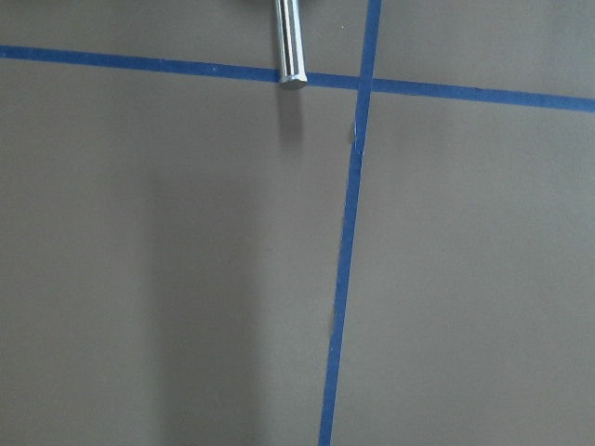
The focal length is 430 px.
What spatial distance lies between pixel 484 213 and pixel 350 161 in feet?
0.37

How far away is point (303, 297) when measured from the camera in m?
0.35

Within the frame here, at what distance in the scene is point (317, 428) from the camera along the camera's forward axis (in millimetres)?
359

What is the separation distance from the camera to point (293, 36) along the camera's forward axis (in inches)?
11.00

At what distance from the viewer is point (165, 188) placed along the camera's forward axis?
345mm

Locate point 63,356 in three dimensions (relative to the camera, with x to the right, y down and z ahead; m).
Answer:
(-0.198, 0.114, 0.362)

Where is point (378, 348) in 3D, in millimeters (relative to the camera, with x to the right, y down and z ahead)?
(65, 104, 351)

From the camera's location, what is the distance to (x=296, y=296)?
0.35 metres

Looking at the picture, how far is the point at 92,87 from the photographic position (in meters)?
0.34

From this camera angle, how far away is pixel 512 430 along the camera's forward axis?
1.157 ft

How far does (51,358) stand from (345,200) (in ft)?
0.92

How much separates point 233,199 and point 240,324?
0.338ft

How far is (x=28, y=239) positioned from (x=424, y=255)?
0.32m

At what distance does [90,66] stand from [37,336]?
0.748ft

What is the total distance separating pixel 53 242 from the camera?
0.35 m

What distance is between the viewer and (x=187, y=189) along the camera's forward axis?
345mm

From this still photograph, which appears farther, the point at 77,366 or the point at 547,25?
the point at 77,366

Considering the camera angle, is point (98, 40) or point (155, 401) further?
point (155, 401)

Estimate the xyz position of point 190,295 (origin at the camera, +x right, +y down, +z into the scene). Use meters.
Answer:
(-0.089, 0.060, 0.352)

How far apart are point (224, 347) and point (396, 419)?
15.4 cm
